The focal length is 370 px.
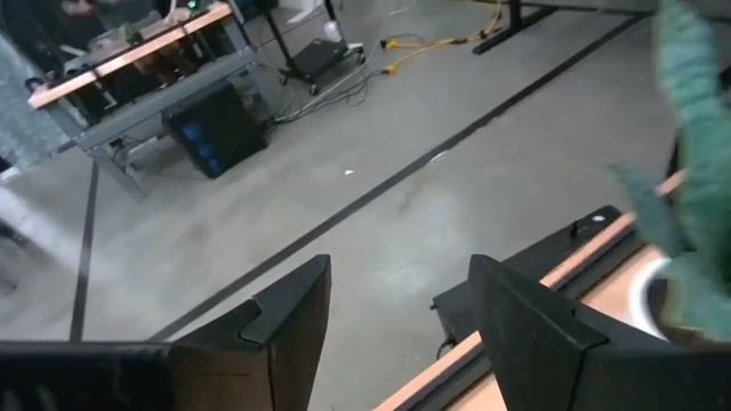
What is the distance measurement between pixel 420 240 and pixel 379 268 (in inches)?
8.37

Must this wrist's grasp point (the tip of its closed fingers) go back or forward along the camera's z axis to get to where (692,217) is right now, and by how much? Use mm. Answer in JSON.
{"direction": "forward", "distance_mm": 79}

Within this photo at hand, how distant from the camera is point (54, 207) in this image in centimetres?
294.8

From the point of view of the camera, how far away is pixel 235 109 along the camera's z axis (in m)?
2.393

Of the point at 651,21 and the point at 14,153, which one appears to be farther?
the point at 14,153

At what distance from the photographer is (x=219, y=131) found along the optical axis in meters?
2.379

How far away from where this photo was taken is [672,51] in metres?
0.188

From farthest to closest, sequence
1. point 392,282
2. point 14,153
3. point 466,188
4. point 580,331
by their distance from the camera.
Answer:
point 14,153 → point 466,188 → point 392,282 → point 580,331

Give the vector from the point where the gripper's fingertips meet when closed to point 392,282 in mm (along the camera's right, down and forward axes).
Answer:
(83, 271, 1354)

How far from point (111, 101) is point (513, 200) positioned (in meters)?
2.436

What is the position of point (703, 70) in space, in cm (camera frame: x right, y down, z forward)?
(17.3, -7.2, 18.9)

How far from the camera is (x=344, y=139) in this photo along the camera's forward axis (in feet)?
7.647

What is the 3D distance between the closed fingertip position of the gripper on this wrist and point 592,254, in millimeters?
310

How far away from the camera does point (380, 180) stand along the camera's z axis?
193.5cm

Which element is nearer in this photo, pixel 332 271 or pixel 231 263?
pixel 332 271

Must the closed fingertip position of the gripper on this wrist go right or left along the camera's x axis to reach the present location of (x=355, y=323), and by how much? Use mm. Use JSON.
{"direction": "left", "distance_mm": 58}

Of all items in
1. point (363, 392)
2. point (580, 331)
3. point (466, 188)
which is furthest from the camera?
point (466, 188)

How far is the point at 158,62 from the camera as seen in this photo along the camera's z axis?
7.433 feet

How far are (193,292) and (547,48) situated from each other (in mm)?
2496

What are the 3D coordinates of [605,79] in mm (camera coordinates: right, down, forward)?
(1254, -687, 1933)

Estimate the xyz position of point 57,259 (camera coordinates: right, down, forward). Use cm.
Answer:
(-201.4, 32.7, 236.6)

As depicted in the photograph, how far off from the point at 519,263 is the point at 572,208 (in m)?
0.846

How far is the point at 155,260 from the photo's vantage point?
80.28 inches

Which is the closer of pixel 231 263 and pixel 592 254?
pixel 592 254

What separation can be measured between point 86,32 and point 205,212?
1312 millimetres

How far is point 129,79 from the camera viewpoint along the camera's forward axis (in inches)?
88.95

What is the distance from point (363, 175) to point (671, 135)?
138.8cm
